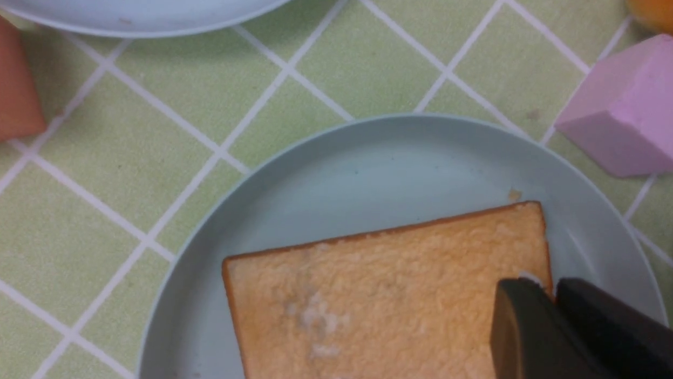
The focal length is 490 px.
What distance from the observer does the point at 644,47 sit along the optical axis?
174 millimetres

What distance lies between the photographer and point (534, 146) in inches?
6.82

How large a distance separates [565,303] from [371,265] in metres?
0.07

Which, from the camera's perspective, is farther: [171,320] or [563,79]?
[563,79]

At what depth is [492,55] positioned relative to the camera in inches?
7.77

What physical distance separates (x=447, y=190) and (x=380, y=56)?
5.8cm

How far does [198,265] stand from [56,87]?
3.11 inches

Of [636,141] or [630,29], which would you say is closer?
[636,141]

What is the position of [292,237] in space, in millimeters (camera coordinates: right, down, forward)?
(-16, 17, 177)

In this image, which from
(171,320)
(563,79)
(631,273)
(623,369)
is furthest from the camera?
(563,79)

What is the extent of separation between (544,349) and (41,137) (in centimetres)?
16.7

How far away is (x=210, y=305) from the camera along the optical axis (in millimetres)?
170

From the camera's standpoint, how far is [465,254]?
0.17 metres

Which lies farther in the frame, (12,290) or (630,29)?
(630,29)

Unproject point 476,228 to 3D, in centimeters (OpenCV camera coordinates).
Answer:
(4.9, 1.4, 17.0)

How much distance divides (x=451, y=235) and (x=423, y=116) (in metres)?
0.04

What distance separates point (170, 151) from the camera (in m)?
0.18

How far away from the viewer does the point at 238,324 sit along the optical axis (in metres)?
0.16

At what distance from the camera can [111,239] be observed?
171mm

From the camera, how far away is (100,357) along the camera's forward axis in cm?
16.7

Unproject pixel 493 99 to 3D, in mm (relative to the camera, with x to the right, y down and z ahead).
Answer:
(63, -36, 196)

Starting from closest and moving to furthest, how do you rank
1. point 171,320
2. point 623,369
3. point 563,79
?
1. point 623,369
2. point 171,320
3. point 563,79

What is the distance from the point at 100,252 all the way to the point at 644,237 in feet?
0.69
